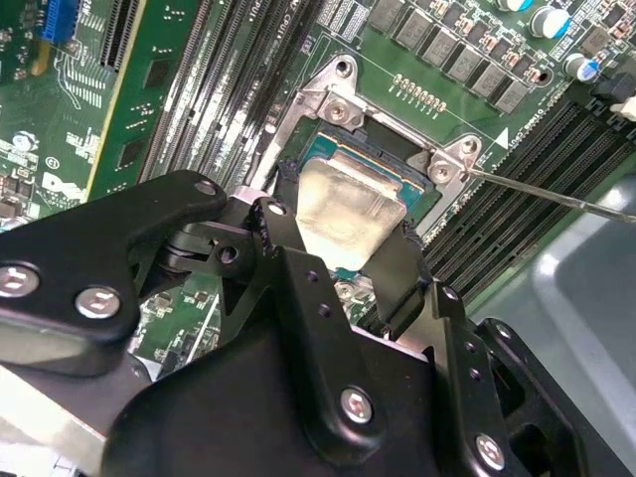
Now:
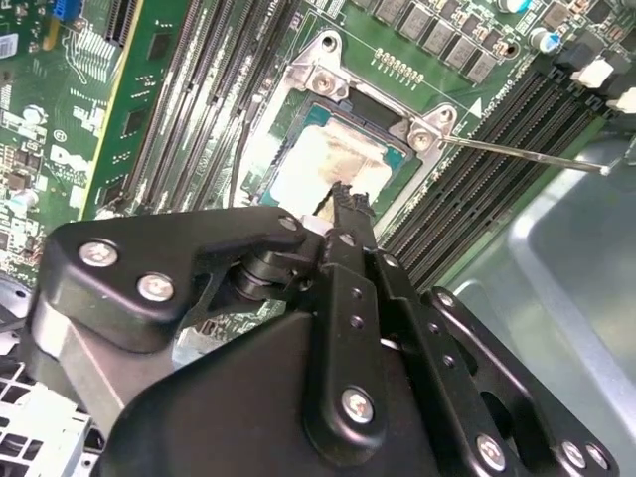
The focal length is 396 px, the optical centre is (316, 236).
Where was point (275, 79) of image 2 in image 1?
[284, 106]
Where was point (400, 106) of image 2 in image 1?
[420, 137]
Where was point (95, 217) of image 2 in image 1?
hidden
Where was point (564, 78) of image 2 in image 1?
[604, 109]
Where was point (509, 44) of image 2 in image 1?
[541, 70]
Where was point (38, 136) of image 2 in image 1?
[29, 163]
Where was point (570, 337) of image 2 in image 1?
[608, 396]
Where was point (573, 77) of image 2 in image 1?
[614, 108]
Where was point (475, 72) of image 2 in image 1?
[504, 101]
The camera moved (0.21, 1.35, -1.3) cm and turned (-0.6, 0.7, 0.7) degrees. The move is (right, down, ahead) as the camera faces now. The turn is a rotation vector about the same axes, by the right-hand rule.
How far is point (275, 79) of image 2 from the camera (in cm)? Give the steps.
Same point in image 1: (284, 106)
Lens distortion: small
Corrected for the turn = (284, 106) rotated by (0.6, -0.7, -0.7) degrees = (277, 102)
Parallax in y = 102 - 79 = 23 px
Pixels from centre = 102 - 236 = -134 px
Depth = (focal length × move down - pixels from centre × move ahead) / parallax = (396 × 1.35 - (-134) × (-1.3)) / 23 = (534.6 - 174.2) / 23 = 360.4 / 23 = 15.7 cm
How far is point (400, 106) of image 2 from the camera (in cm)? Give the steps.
Same point in image 1: (420, 137)
Lens distortion: small
Corrected for the turn = (420, 137) rotated by (0.6, -0.7, -0.7) degrees = (414, 132)
Parallax in y = 132 - 106 = 26 px
Pixels from centre = 132 - 236 = -104 px
Depth = (focal length × move down - pixels from centre × move ahead) / parallax = (396 × 1.35 - (-104) × (-1.3)) / 26 = (534.6 - 135.2) / 26 = 399.4 / 26 = 15.4 cm
